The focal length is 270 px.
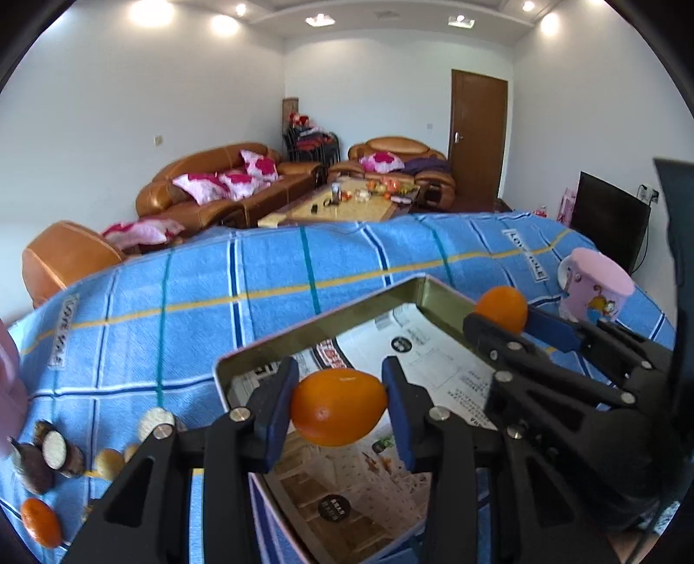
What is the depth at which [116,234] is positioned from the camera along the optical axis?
901 millimetres

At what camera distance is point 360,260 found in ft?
0.91

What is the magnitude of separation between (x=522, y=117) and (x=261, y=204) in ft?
11.72

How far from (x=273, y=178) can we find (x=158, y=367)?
2.79 m

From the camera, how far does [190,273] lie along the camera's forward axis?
247 mm

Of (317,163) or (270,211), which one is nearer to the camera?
(270,211)

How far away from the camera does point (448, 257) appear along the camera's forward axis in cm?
29.4

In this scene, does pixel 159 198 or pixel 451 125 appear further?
pixel 451 125

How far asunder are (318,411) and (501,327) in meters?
0.10

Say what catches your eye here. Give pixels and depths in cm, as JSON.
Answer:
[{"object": "metal tin", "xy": [321, 321], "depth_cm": 20.1}, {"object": "blue checked cloth", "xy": [269, 278], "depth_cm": 25.8}]

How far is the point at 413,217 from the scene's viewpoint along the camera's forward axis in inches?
13.09

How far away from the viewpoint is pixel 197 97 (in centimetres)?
193.5

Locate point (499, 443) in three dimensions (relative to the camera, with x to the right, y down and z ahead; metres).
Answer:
(0.049, 0.045, 0.062)

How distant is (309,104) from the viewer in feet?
11.12

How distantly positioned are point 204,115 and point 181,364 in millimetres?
3109

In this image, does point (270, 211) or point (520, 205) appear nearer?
point (270, 211)

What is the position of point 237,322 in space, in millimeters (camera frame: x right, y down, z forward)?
(-95, 24, 234)

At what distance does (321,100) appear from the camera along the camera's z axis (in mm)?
3316
